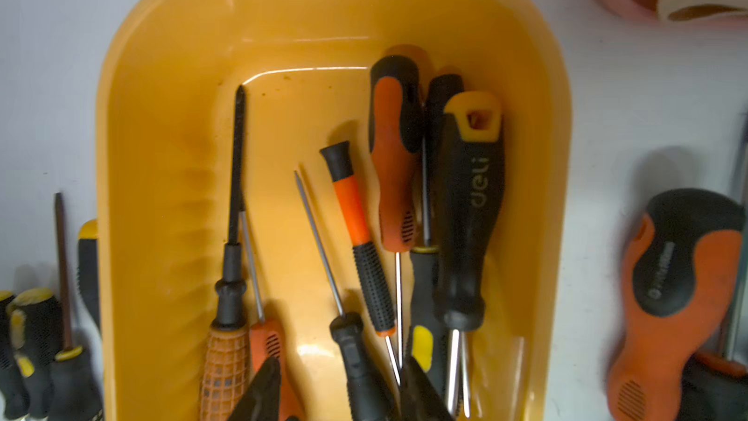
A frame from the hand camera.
gripper to the black-handled screwdriver at column 364, row 377 move?? left right up down fwd back
(1) right 0.014m / up 0.058m / forward 0.039m
(2) right 0.014m / down 0.058m / forward 0.039m
Answer: (2) right 0.014m / down 0.058m / forward 0.039m
Is the robot's tool lined up with the box at column 157, row 158, allowing 0.04m of error?
(1) No
(2) Yes
Answer: (1) No
If the end effector travels 0.1m straight along where it's pointed, does it stop short of the box at column 157, row 158?
(1) No
(2) Yes
Answer: (1) No
